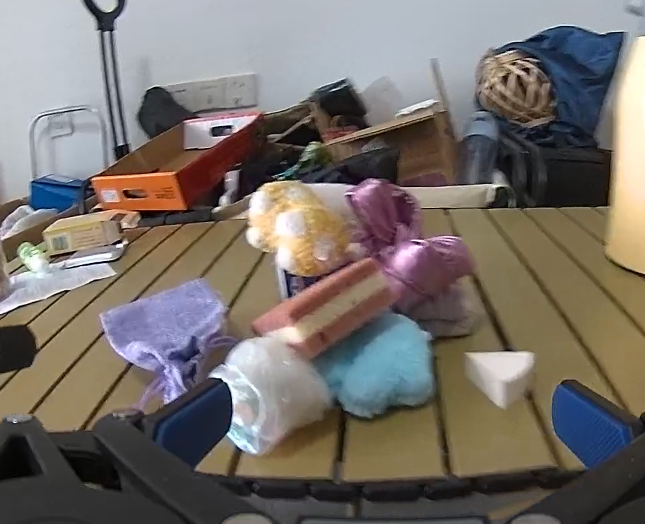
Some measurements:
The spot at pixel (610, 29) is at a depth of 106 centimeters.
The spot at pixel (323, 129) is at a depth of 99 centimeters.
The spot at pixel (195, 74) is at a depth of 125 centimeters.
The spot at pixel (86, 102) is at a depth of 130 centimeters.
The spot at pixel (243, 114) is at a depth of 108 centimeters.
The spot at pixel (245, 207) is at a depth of 83 centimeters.
